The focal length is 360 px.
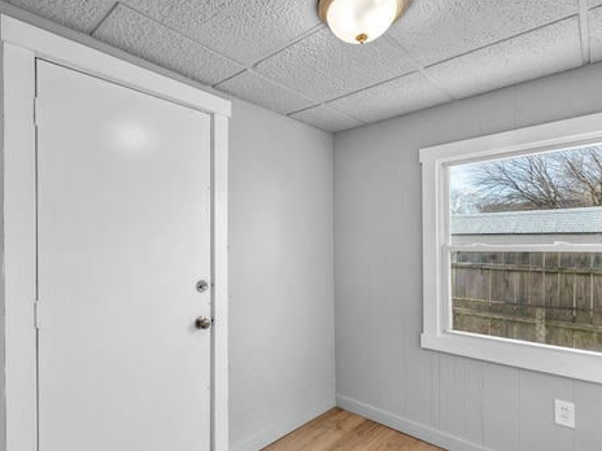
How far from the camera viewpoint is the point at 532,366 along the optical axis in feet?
6.75

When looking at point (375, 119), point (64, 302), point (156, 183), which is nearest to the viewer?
point (64, 302)

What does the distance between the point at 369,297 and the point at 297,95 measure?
5.00 ft

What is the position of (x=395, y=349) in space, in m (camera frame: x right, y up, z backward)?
(0.67, -0.89, -2.60)

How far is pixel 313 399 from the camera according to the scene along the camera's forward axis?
2714 millimetres

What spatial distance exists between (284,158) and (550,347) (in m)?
1.95

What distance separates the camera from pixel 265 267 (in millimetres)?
2411

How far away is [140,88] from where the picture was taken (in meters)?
1.76

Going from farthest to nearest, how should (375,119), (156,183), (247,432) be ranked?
(375,119) > (247,432) > (156,183)

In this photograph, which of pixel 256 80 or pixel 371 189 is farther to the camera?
pixel 371 189

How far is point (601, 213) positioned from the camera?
197cm

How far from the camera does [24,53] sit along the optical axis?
139cm

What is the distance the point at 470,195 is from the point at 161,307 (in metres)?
1.98

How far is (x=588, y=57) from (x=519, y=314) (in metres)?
1.39

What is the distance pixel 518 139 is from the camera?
214 centimetres

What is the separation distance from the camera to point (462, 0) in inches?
55.6

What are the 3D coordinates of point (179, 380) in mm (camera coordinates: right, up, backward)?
(-647, -825, -1870)

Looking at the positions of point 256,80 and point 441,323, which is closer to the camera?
point 256,80

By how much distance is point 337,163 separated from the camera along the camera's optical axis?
2973mm

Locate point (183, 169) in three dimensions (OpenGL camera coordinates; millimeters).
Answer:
(-629, 298, -1919)

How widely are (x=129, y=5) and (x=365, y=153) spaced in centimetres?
183

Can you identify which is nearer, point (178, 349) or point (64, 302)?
point (64, 302)

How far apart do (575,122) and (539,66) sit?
345mm
